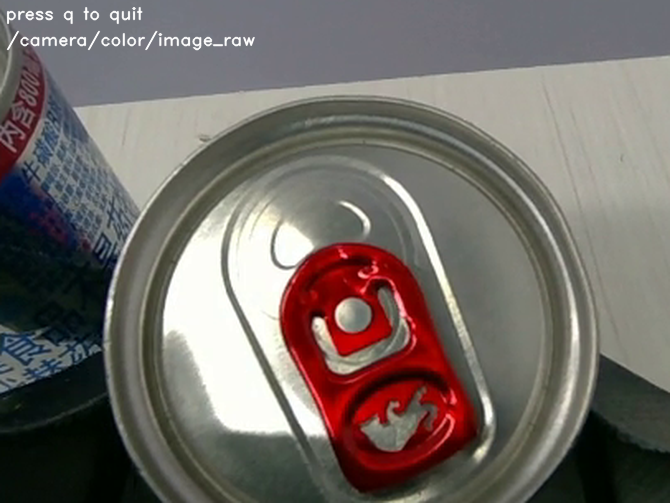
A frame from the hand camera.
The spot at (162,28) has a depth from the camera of 269 mm.
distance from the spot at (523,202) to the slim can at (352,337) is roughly 28 mm
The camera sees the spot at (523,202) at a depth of 82 mm.
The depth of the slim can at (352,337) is 78 mm.
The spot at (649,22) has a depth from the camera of 253 mm.
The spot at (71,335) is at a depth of 118 mm.
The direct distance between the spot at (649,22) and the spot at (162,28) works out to 203 mm.
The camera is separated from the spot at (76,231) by 110 mm.
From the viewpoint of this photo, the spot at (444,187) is 85 mm away.
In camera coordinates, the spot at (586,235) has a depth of 218 mm.
